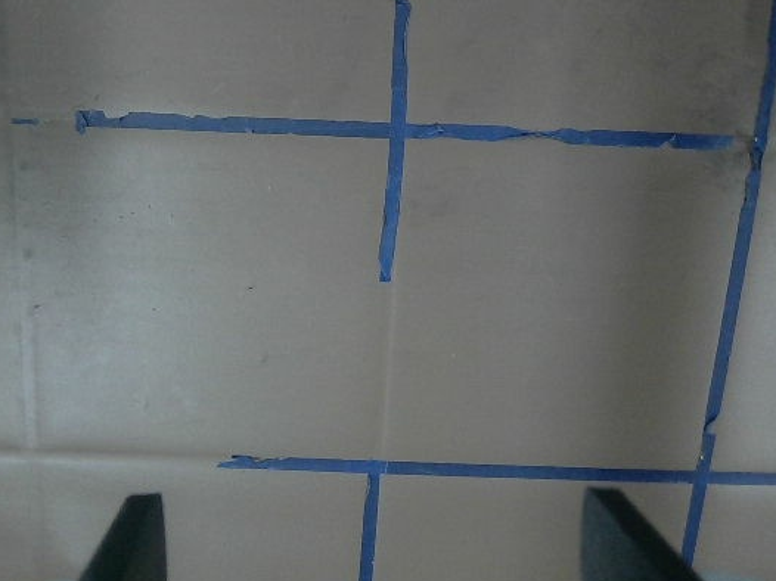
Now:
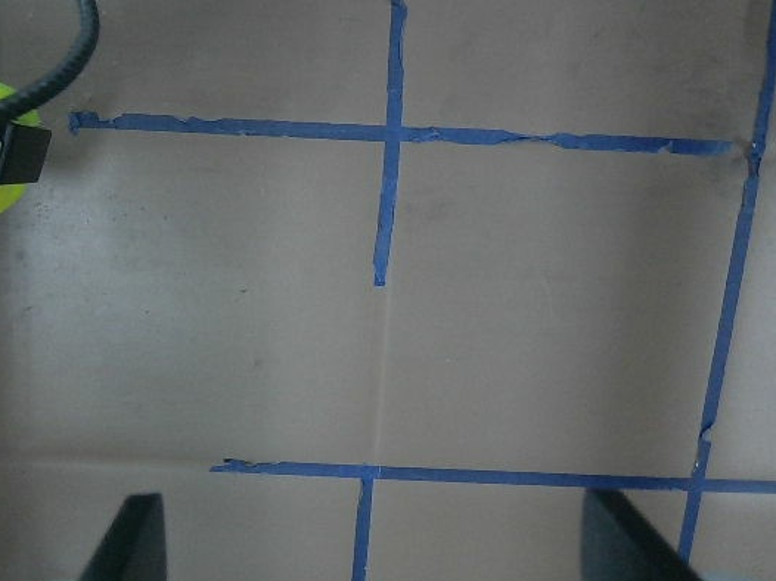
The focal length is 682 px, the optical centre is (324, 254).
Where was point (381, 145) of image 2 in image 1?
[386, 142]
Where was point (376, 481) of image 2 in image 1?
[384, 476]
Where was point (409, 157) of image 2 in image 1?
[414, 153]
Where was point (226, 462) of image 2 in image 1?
[234, 458]
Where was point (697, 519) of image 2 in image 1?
[702, 512]
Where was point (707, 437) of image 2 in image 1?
[711, 429]
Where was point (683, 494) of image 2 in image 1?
[688, 487]
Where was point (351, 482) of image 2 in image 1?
[359, 478]
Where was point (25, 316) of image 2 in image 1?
[33, 314]
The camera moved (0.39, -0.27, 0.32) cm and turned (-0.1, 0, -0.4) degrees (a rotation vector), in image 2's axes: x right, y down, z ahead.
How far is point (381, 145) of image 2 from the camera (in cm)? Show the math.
Match in image 1: (386, 142)
Lens distortion: small
Corrected for the turn = (386, 142) rotated by (0.1, 0, 0.4) degrees = (387, 141)
Parallax in x = 387 − 381 = 6 px, too small to triangulate
Depth by eye ≈ 44.0 cm
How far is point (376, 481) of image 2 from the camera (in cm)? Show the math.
Match in image 1: (384, 476)
Lens distortion: small
Corrected for the turn = (384, 476) rotated by (0.1, 0, 0.4) degrees = (382, 475)
Parallax in x = 382 − 376 = 6 px, too small to triangulate
Depth by eye ≈ 49.0 cm
